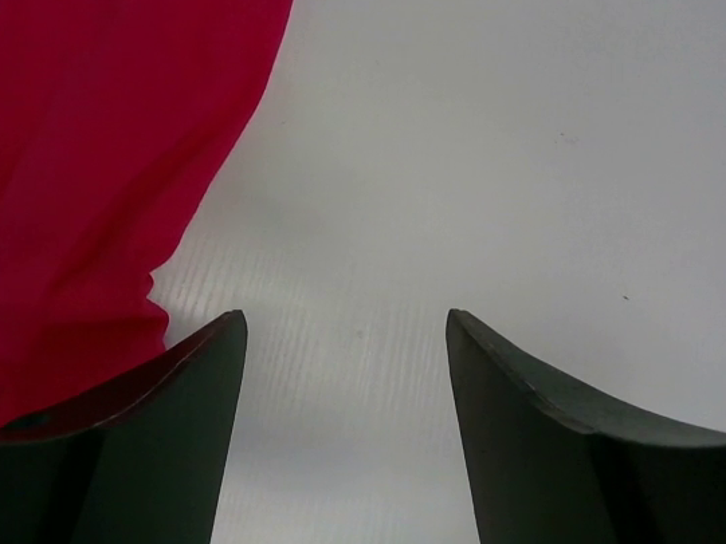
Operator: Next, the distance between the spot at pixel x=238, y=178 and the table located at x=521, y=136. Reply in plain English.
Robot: Just about 169 mm.
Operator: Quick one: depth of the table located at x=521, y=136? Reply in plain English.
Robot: About 303 mm.
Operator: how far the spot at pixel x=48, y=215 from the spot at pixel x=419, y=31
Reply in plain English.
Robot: ~202 mm
